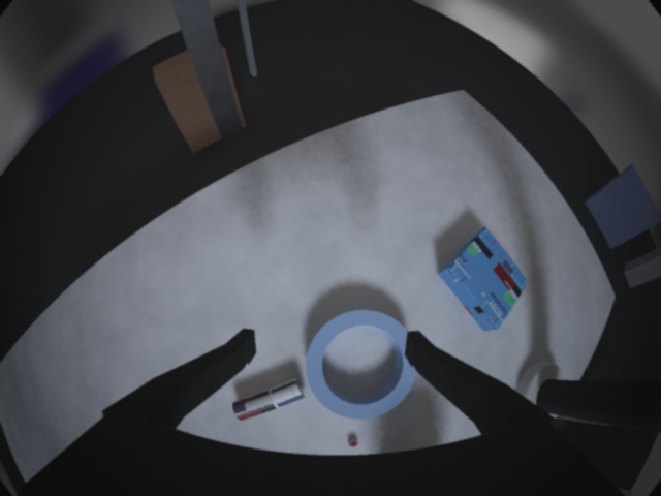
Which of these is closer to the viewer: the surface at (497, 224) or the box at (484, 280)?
The box at (484, 280) is closer to the camera.
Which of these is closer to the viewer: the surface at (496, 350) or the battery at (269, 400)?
The battery at (269, 400) is closer to the camera.
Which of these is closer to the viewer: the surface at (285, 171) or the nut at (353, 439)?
The nut at (353, 439) is closer to the camera.
